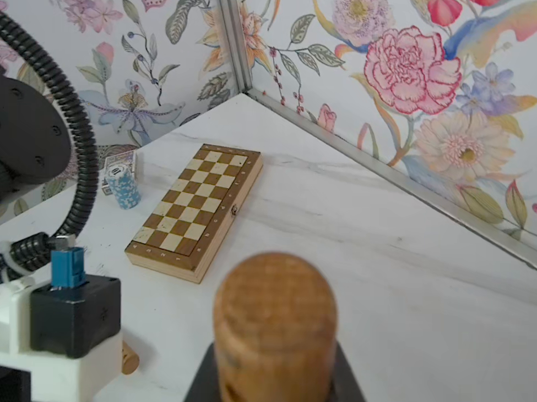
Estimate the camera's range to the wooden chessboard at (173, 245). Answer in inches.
Its depth is about 21.0in.

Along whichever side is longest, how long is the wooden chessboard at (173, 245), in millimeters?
Approximately 241mm.

